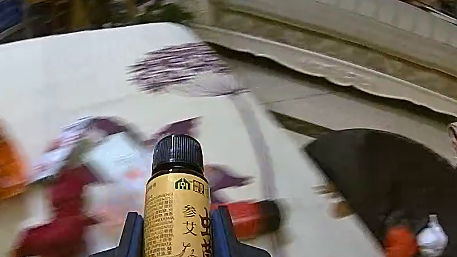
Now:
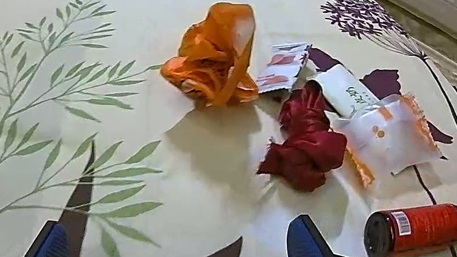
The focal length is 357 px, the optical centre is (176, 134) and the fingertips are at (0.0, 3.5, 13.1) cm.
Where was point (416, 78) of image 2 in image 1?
[222, 118]
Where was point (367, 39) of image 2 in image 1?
[172, 91]
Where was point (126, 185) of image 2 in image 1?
out of view
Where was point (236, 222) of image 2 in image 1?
out of view
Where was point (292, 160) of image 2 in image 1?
[38, 245]
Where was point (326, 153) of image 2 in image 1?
[59, 236]
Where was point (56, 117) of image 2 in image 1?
out of view
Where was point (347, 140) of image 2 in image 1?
[98, 211]
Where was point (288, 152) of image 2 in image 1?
[35, 238]
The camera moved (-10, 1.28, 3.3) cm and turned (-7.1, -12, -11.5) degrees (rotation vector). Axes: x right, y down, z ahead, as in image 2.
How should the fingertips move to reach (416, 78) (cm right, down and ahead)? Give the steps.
Match in image 1: (222, 118)
Lens distortion: too large to triangulate
Depth: about 25.3 cm
Right of the camera: about 20.6 cm
Down from the camera: about -4.8 cm
From the fingertips = (right, down, depth) - fingertips = (20.6, -4.8, 25.3) - (0.0, 3.5, 13.1) = (20.6, -8.3, 12.2) cm
Between the fingers? no
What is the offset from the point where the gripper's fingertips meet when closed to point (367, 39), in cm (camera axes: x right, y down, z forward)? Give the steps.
Match in image 1: (172, 91)
Lens distortion: too large to triangulate
Depth: about 29.0 cm
Right of the camera: about 17.8 cm
Down from the camera: about -8.8 cm
From the fingertips = (right, down, depth) - fingertips = (17.8, -8.8, 29.0) - (0.0, 3.5, 13.1) = (17.8, -12.3, 15.9) cm
Between the fingers? no
